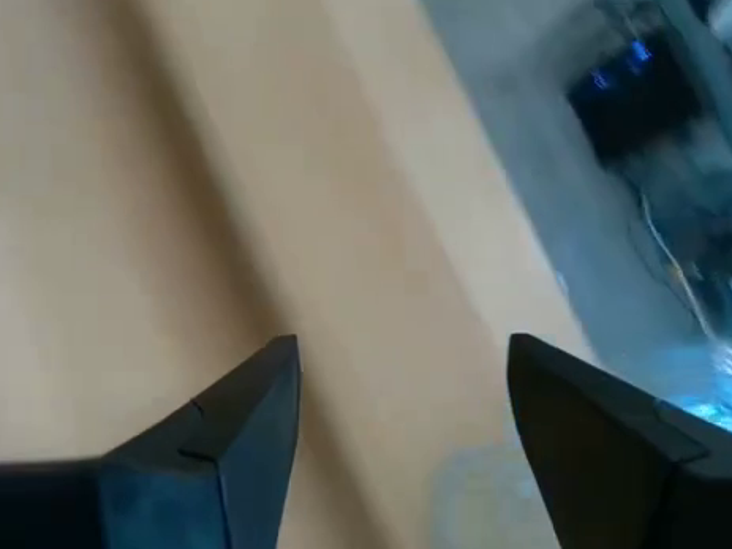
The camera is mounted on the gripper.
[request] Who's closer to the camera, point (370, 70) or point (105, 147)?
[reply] point (105, 147)
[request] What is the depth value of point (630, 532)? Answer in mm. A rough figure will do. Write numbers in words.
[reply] seventy millimetres
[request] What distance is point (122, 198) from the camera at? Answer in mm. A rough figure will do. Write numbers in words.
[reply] two hundred twenty-nine millimetres
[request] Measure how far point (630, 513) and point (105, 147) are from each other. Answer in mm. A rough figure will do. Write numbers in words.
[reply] two hundred forty-two millimetres
